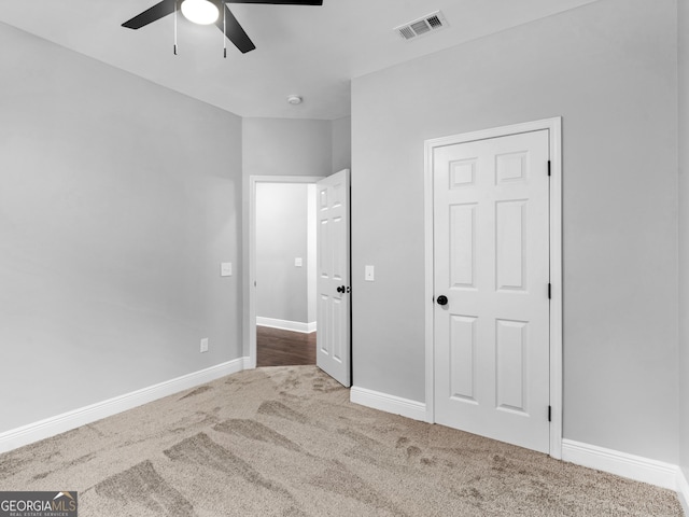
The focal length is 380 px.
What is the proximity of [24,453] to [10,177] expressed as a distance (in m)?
1.72

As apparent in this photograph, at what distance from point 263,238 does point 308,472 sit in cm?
464

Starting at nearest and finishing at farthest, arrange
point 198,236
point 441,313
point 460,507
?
point 460,507 < point 441,313 < point 198,236

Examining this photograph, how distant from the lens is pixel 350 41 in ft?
8.43

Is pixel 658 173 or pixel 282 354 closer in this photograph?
pixel 658 173

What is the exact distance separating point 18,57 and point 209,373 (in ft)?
9.22

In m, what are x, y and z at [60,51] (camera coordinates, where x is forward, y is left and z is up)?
(2.61, 1.96, 1.43)

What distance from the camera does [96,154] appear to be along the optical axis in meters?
2.81

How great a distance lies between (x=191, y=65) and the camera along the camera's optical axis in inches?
115

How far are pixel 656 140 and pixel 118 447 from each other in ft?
11.9

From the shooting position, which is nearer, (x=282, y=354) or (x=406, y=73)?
(x=406, y=73)

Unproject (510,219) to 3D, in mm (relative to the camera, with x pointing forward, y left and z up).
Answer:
(2414, -1065, 252)

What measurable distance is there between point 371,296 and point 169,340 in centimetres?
184

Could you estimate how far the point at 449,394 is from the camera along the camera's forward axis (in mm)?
2680

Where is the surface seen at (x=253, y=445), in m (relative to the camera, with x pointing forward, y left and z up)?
(2.42, 0.58, -1.20)

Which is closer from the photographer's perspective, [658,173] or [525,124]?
[658,173]

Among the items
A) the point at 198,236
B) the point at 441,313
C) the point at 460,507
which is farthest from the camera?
the point at 198,236

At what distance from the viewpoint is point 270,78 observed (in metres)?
3.12

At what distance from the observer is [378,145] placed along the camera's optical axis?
298cm

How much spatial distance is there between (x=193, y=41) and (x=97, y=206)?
1.38m

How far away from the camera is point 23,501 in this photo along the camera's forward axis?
1910 millimetres

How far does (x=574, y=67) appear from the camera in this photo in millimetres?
2215

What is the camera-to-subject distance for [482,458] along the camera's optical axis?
227cm
